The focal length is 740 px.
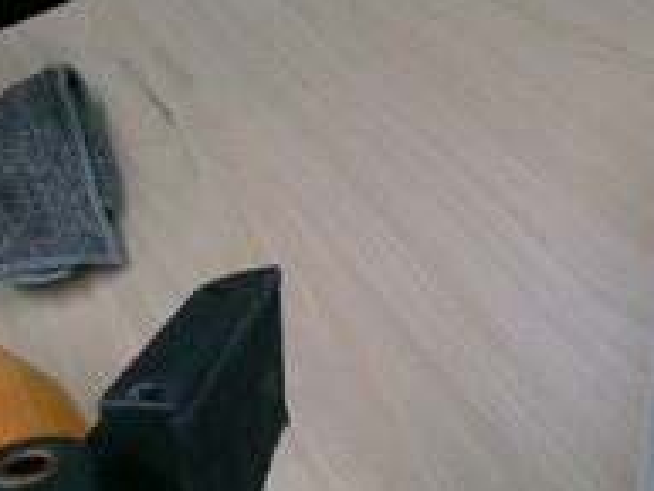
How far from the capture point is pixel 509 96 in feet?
1.367

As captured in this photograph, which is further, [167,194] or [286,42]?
[286,42]

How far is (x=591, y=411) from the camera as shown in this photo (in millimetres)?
278

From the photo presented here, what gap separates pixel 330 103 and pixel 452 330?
18.5 centimetres

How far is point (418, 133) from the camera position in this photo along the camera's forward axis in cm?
41.2

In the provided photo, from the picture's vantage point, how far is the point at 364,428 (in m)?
0.297

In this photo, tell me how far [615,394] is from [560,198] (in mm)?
113

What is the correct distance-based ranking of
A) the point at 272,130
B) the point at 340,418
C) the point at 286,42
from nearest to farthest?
1. the point at 340,418
2. the point at 272,130
3. the point at 286,42

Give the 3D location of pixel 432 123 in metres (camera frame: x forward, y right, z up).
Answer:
(0.415, 0.061, 0.069)

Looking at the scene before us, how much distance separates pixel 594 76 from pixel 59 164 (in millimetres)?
303

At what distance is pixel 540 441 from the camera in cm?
27.5

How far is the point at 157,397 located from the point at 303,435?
0.787 ft

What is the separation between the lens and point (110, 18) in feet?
1.861

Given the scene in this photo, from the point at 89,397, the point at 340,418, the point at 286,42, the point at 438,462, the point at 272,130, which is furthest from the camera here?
the point at 286,42

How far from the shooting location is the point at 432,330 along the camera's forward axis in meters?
0.322

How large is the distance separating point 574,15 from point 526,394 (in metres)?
0.279

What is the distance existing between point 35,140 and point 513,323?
0.282 metres

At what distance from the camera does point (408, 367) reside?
311 millimetres

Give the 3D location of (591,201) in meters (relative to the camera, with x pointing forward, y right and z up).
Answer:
(0.351, 0.131, 0.022)

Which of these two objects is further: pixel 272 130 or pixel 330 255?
pixel 272 130

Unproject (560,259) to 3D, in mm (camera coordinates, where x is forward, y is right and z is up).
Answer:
(331, 109, -6)

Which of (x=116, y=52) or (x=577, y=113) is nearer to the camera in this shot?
(x=577, y=113)

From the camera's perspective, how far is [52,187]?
1.352 feet
